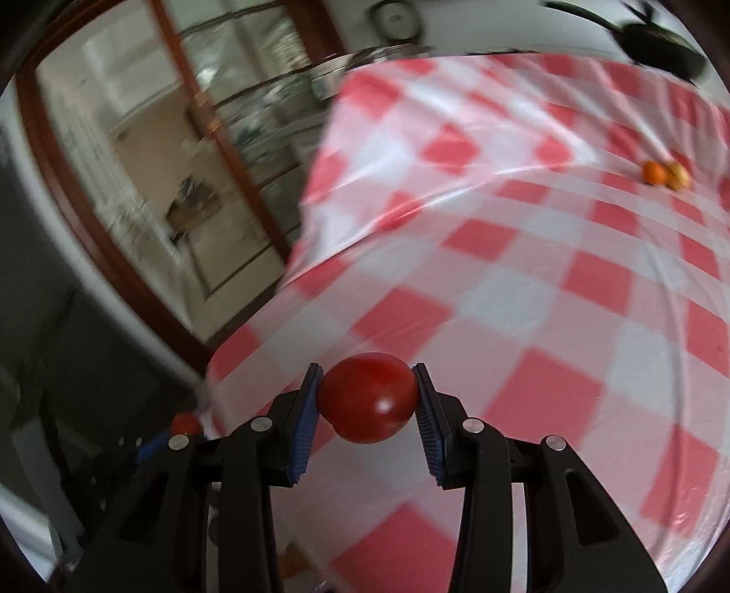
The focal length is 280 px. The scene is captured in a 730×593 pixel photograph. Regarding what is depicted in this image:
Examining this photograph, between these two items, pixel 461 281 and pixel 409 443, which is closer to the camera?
pixel 409 443

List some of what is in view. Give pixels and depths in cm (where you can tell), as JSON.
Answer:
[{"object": "yellowish fruit", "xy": [677, 175]}, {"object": "larger red tomato", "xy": [367, 397], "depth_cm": 9.4}]

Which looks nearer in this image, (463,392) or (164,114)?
(463,392)

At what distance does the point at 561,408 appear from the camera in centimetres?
11.4

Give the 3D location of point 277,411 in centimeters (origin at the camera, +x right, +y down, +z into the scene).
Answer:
(-3.0, 3.6, 8.5)

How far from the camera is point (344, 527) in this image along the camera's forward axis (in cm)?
11.0

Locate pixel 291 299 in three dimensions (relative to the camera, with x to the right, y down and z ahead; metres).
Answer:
(-0.070, -0.003, 0.257)

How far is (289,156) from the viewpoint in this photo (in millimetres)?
1316

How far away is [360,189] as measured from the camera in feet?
0.880

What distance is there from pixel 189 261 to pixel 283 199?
6.765ft

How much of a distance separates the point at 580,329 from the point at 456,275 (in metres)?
0.104

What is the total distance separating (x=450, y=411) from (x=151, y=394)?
1.742 m

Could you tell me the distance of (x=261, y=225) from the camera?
134.3cm

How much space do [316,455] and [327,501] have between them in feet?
0.097

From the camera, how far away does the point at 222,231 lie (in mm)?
2858

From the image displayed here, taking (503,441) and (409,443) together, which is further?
(409,443)

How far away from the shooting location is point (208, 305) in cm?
182.9

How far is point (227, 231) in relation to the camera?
2.796 meters
